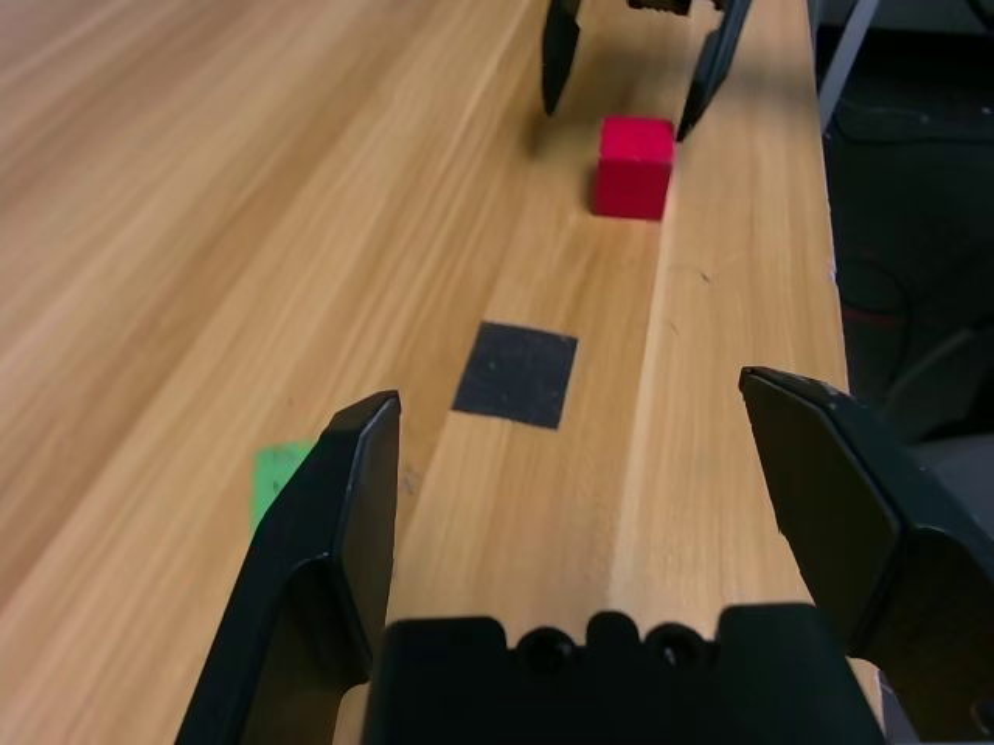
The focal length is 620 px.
The physical width of the red block at column 637, row 143 comes out to 37 millimeters.
